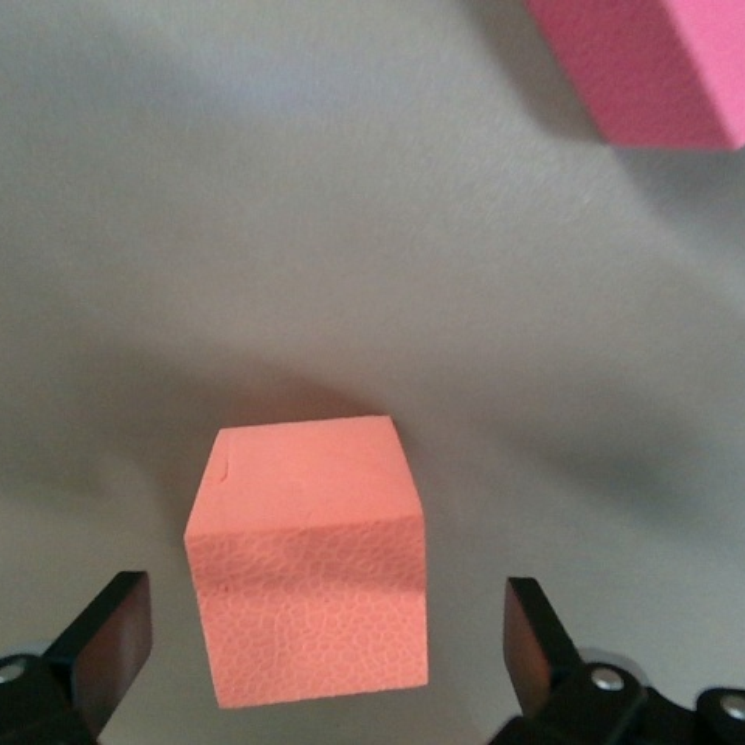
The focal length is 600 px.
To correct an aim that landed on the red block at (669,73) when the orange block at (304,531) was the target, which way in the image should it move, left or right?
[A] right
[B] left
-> B
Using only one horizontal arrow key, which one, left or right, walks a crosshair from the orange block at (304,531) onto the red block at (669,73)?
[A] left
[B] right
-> B
